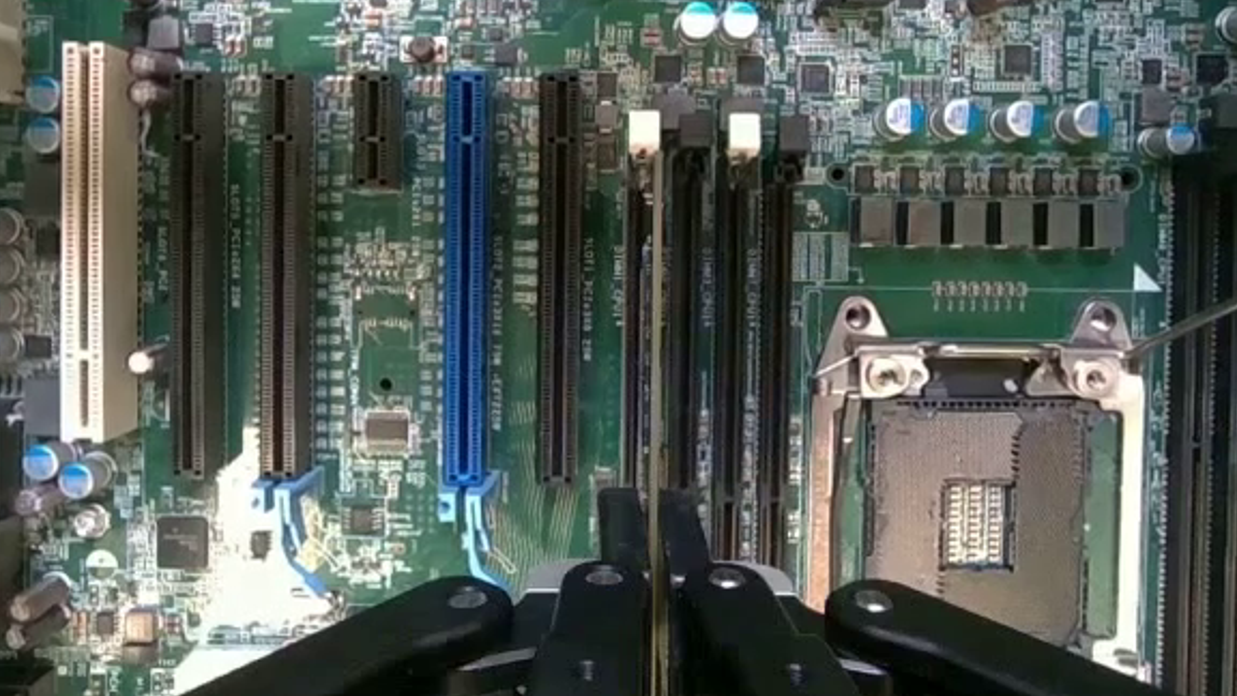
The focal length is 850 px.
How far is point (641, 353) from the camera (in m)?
0.192
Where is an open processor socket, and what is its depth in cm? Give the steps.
Pixel: (978, 495)
Endpoints: (811, 484), (1141, 487)
Apparent span = √((1141 − 811)² + (487 − 484)²) = 330 px
Real span ≈ 7.6 cm
Distance from the camera = focal length × real span / apparent span = 850 × 7.6 / 330 = 19.6 cm
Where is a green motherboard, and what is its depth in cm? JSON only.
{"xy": [413, 334], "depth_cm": 19.4}
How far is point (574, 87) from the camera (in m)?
0.183
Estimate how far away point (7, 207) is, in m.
0.193
